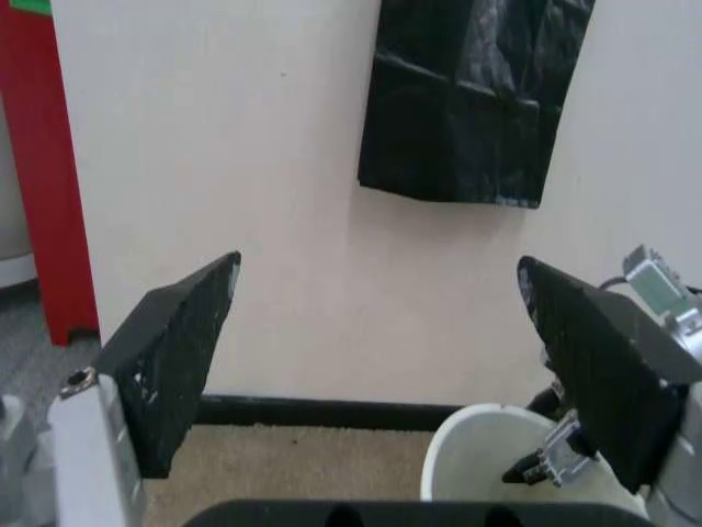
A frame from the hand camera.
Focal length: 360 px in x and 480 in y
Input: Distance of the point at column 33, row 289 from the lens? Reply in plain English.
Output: 83.4 cm or so.
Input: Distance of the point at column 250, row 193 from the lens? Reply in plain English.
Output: 53.2 cm or so.
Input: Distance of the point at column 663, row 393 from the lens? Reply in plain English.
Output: 7.3 cm or so.
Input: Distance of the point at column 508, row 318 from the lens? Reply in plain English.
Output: 67.5 cm or so.
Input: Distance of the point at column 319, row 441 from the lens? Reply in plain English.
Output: 69.2 cm or so.
